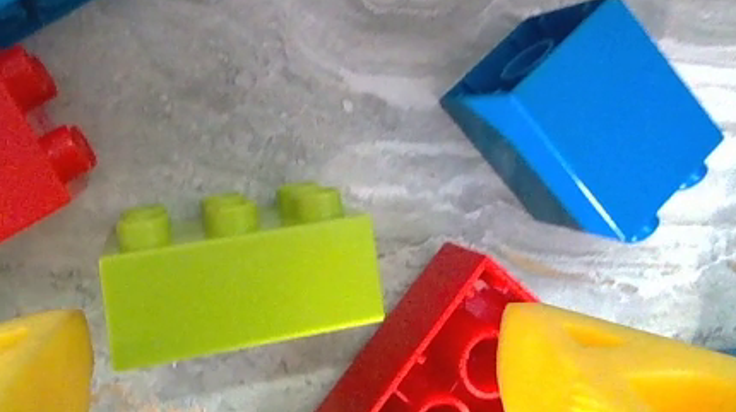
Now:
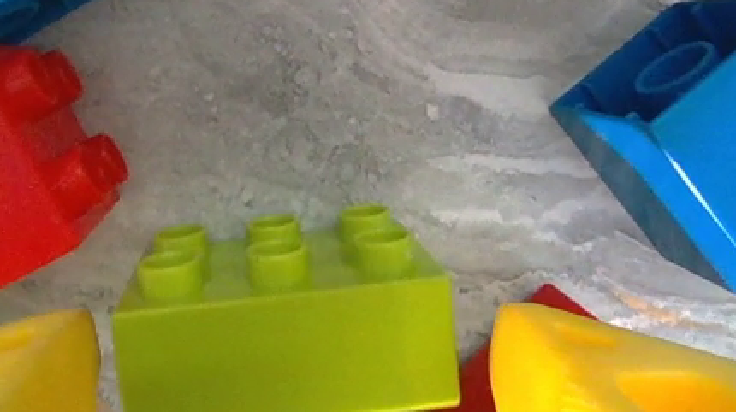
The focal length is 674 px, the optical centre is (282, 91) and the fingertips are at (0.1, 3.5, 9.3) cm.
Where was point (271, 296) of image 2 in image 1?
[229, 238]
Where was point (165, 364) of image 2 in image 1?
[147, 297]
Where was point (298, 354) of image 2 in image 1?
[256, 282]
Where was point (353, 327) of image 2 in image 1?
[295, 260]
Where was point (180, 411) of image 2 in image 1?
[160, 336]
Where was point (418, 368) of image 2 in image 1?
[348, 292]
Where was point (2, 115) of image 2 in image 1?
[8, 93]
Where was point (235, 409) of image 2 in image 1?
[206, 332]
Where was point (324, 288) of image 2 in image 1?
[271, 229]
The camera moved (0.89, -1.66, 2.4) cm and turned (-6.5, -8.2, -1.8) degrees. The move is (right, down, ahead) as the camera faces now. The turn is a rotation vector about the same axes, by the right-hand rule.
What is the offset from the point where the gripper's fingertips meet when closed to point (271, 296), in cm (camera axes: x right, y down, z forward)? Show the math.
Match in image 1: (229, 238)
Lens distortion: small
Without the rotation = (229, 238) rotated by (6.5, 8.2, 1.8) degrees = (322, 159)
Disparity in y = 159 - 296 = -137 px
Pixels from centre = 159 - 91 = 68 px
Depth = (focal length * move down - pixels from centre * move ahead) / disparity = (674 * (-1.66) - 68 * 2.4) / (-137) = (-1118.84 - 163.2) / (-137) = -1282.04 / (-137) = 9.4 cm
Right of the camera = (x - centre x) * depth / focal length = (271 - 282) * 9.4 / 674 = -0.2 cm
Down from the camera = (y - centre y) * depth / focal length = (296 - 91) * 9.4 / 674 = 2.9 cm
Offset = (right, down, depth) - fingertips = (-0.2, 2.9, 9.4) - (0.1, 3.5, 9.3) = (-0.3, -0.6, 0.1) cm
Between the fingers? yes
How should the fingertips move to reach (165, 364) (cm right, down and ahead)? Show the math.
Match in image 1: (147, 297)
Lens distortion: small
Without the rotation = (147, 297) rotated by (6.5, 8.2, 1.8) degrees = (243, 210)
Disparity in y = 210 - 364 = -154 px
Pixels from centre = 210 - 91 = 119 px
Depth = (focal length * move down - pixels from centre * move ahead) / disparity = (674 * (-1.66) - 119 * 2.4) / (-154) = (-1118.84 - 285.6) / (-154) = -1404.44 / (-154) = 9.1 cm
Right of the camera = (x - centre x) * depth / focal length = (165 - 282) * 9.1 / 674 = -1.6 cm
Down from the camera = (y - centre y) * depth / focal length = (364 - 91) * 9.1 / 674 = 3.7 cm
Offset = (right, down, depth) - fingertips = (-1.6, 3.7, 9.1) - (0.1, 3.5, 9.3) = (-1.7, 0.2, -0.2) cm
Between the fingers? yes
